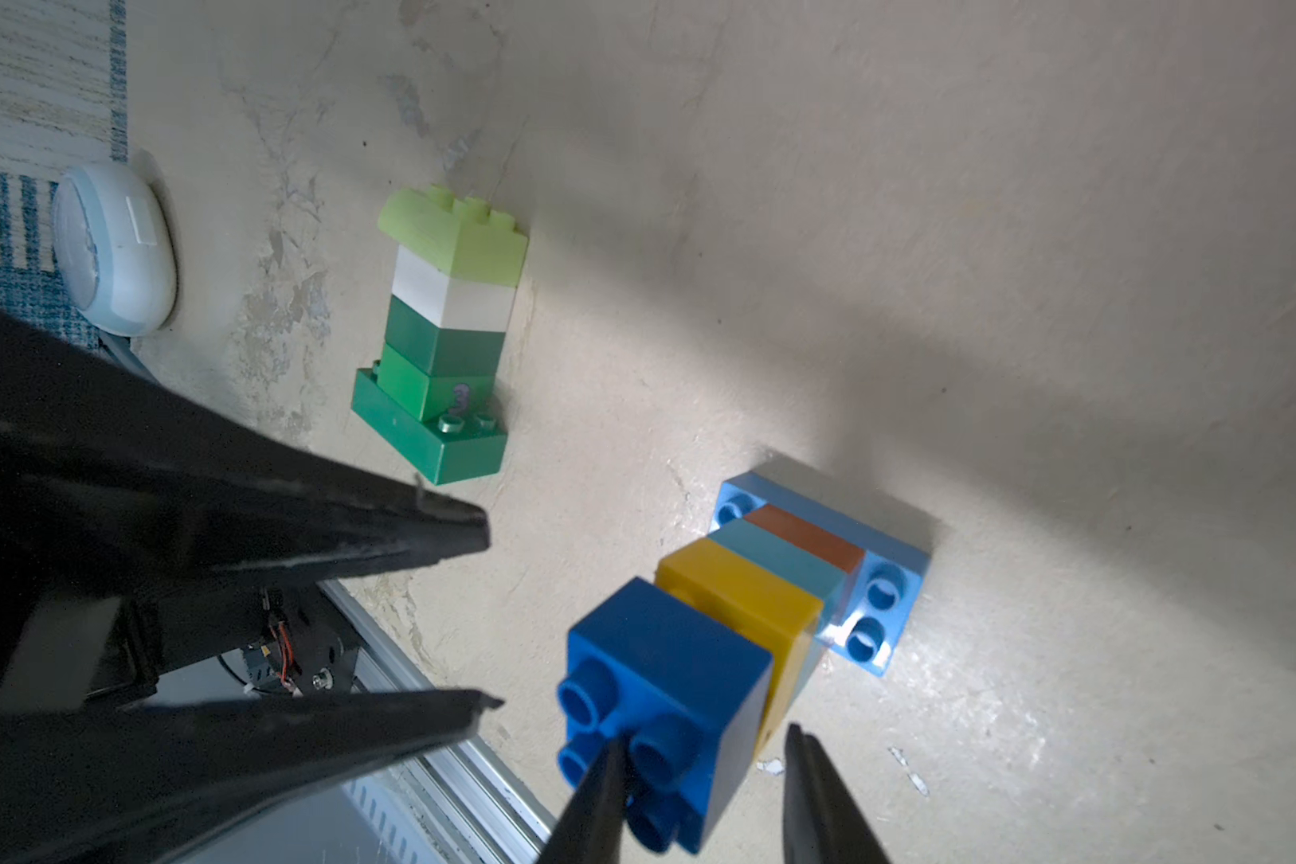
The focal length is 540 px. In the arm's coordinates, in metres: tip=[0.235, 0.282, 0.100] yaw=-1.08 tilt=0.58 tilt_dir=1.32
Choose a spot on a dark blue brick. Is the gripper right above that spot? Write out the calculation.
Dark blue brick: pixel (663, 661)
Going straight down, the gripper lands at: (712, 779)
Offset right in the image ≈ -0.005 m
Offset up in the image ≈ 0.023 m
Image right, in the arm's axes = (cos(yaw), sin(yaw)) = (cos(-1.08), sin(-1.08)) = (0.471, -0.882)
Image up, in the arm's axes = (-sin(yaw), cos(yaw)) = (0.882, 0.471)
Move = offset right × image right + offset up × image up = -0.005 × (0.471, -0.882) + 0.023 × (0.882, 0.471) = (0.018, 0.015) m
New position = tip + move = (0.235, 0.282) + (0.018, 0.015) = (0.253, 0.297) m
Length of the move = √(0.018² + 0.015²) = 0.023 m
Lined up (within 0.02 m)? 0.023 ≥ 0.02, so no
